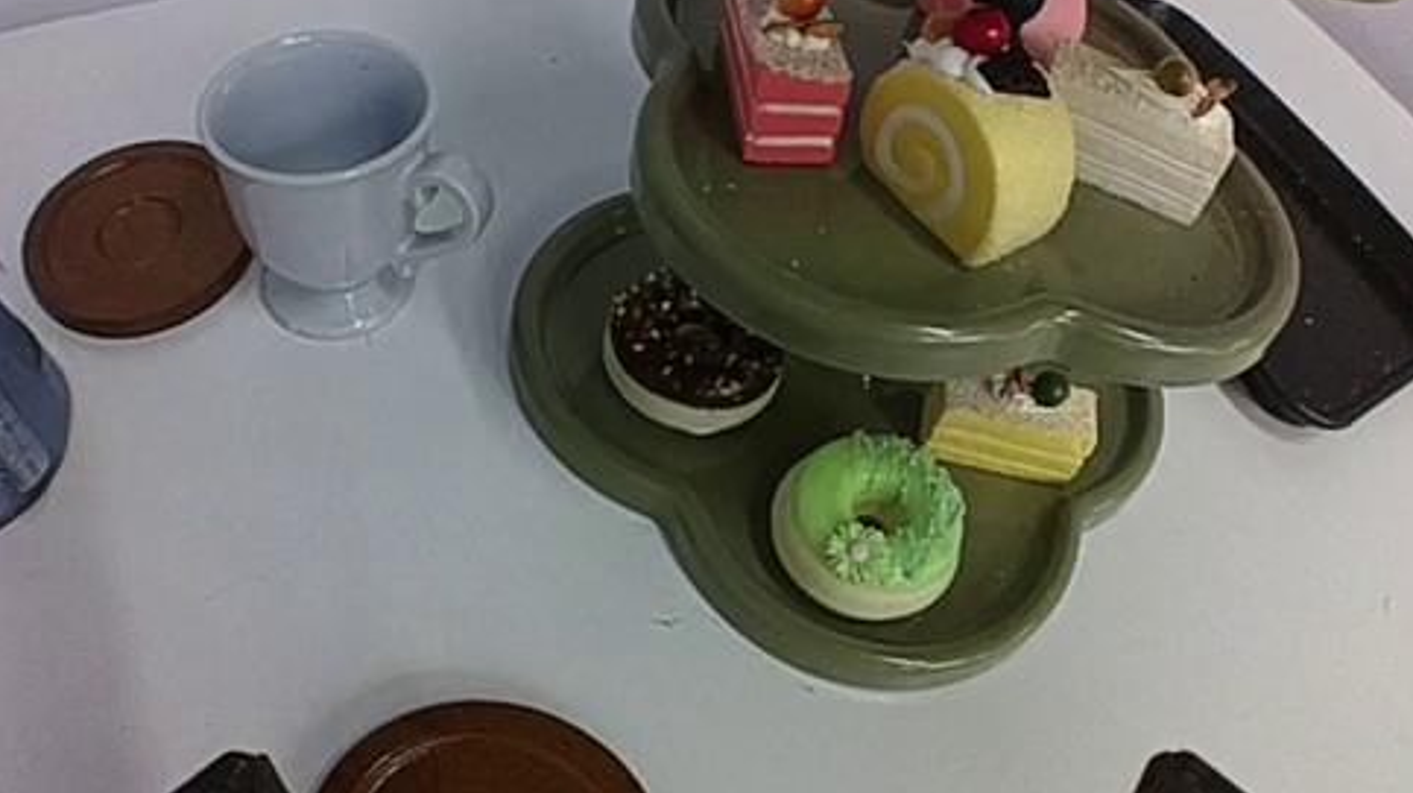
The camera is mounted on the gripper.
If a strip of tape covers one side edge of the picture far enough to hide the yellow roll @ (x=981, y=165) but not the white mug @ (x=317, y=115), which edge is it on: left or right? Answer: right
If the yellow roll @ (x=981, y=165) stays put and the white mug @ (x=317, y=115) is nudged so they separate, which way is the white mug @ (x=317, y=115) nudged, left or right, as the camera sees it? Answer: left
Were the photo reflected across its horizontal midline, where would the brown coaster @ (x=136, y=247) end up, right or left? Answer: left
